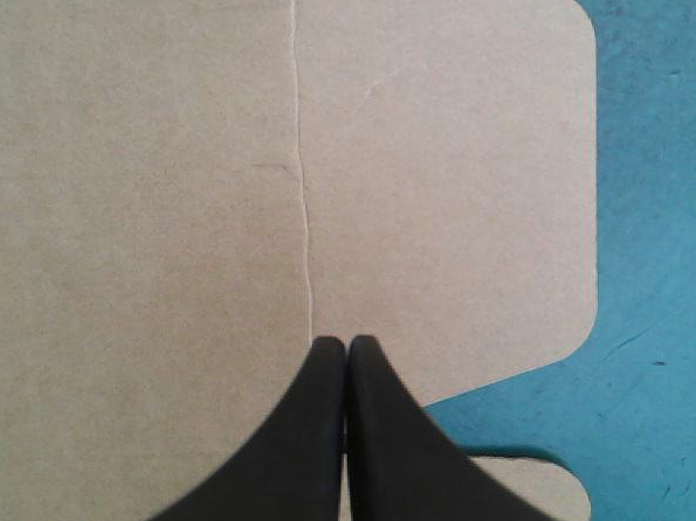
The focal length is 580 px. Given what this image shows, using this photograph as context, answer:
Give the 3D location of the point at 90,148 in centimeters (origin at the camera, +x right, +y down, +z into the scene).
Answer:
(-9.0, -3.9, 19.9)

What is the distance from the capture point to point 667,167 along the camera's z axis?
196mm

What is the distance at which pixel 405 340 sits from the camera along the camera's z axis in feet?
0.681

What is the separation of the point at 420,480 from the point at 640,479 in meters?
0.178

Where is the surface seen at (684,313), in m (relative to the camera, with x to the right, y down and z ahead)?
(0.115, 0.018, 0.204)

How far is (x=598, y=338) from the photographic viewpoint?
20.6 centimetres

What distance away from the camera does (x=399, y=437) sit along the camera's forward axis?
83 mm

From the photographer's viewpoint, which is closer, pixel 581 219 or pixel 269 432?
pixel 269 432

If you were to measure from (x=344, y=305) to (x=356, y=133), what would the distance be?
0.060 meters

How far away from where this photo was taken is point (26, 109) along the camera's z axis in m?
0.197

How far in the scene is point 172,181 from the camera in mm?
200

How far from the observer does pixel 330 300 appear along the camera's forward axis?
0.206 m

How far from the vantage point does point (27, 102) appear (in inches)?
7.75

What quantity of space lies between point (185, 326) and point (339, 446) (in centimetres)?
13.0

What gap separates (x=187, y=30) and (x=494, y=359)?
6.11 inches

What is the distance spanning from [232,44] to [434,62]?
0.069 meters

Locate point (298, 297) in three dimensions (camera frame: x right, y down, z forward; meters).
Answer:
(-0.017, 0.013, 0.206)

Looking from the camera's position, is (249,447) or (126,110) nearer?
(249,447)

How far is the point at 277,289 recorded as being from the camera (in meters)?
0.206

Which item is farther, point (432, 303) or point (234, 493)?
point (432, 303)

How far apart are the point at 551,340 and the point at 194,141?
0.142 meters
